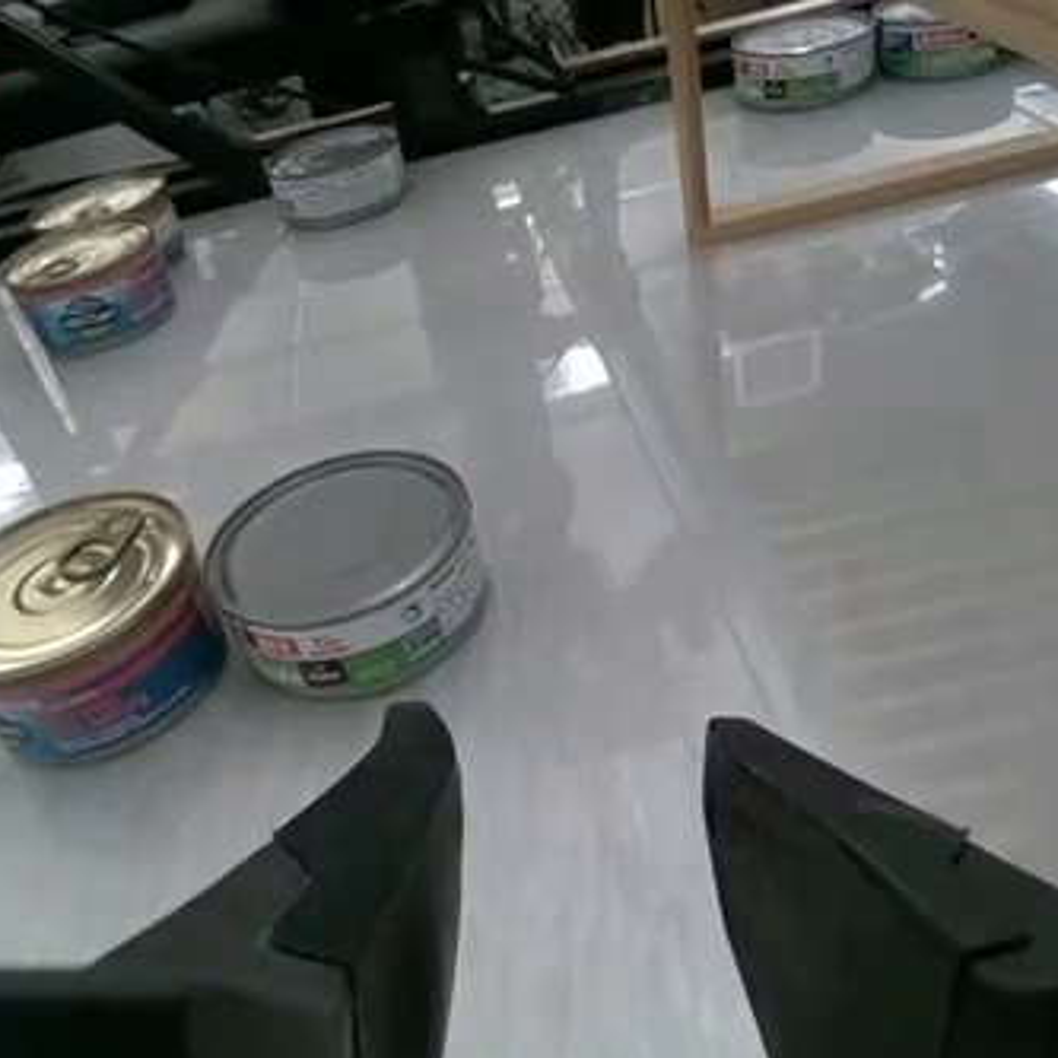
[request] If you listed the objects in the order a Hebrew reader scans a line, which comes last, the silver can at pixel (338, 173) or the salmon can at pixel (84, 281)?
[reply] the salmon can
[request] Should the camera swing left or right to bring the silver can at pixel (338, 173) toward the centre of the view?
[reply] left
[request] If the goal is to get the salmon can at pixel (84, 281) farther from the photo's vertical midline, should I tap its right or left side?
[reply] right
